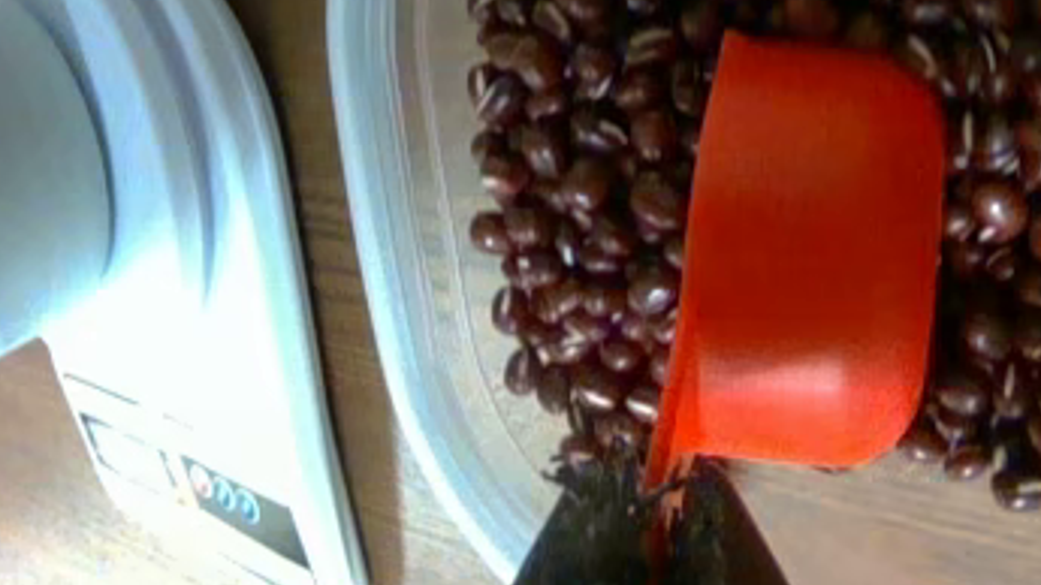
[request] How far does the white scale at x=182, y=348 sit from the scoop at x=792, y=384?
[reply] approximately 24.0 centimetres
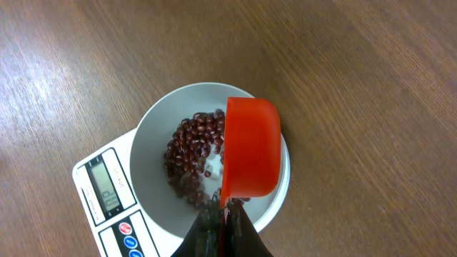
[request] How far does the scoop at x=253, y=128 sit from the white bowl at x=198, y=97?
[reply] approximately 9.8 centimetres
